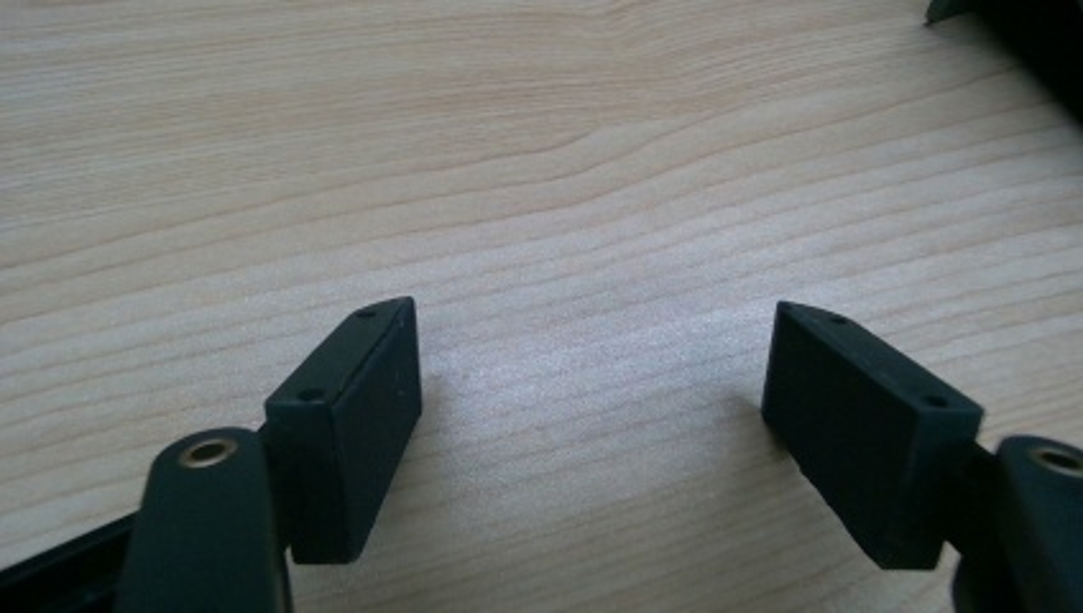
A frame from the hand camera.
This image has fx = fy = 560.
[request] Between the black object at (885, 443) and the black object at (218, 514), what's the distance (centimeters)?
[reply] 9 cm.
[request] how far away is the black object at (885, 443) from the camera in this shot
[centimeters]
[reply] 8 cm.
